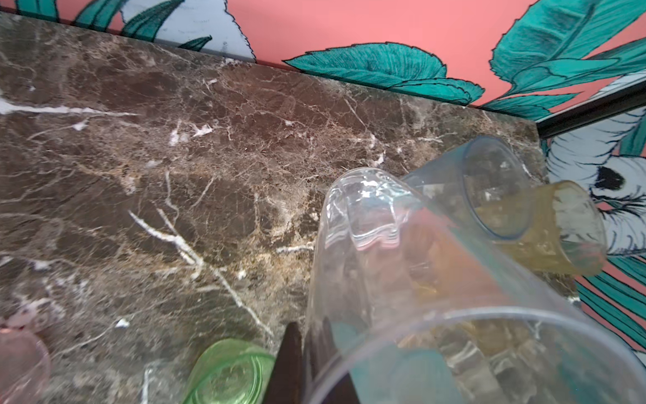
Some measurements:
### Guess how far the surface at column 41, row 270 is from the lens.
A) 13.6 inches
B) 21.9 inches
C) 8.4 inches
C

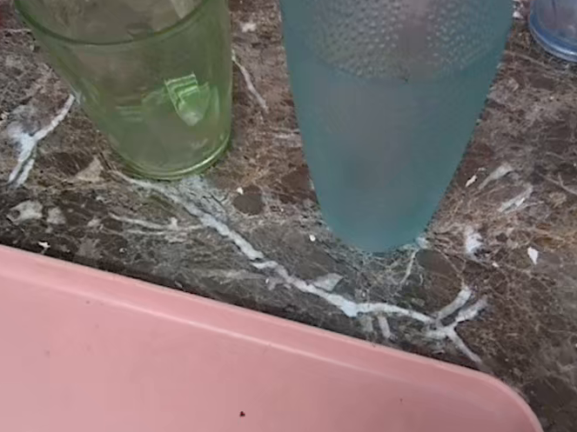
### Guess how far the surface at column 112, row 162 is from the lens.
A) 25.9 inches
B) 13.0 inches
B

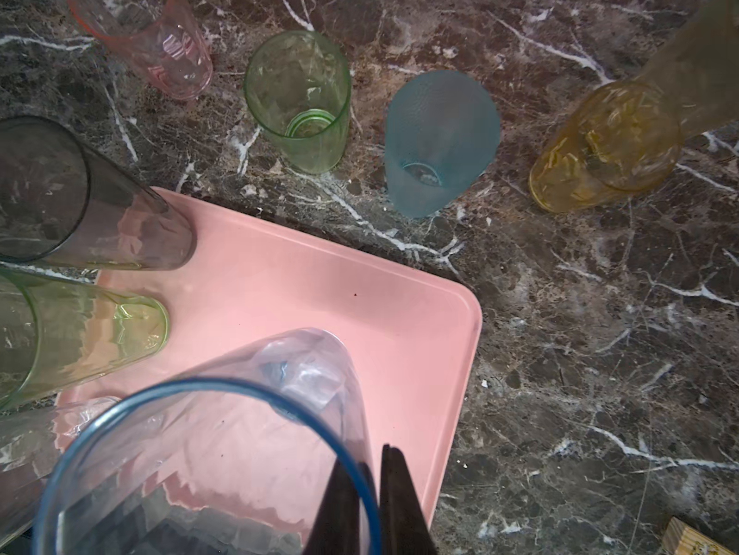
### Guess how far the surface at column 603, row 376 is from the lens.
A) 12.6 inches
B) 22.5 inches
A

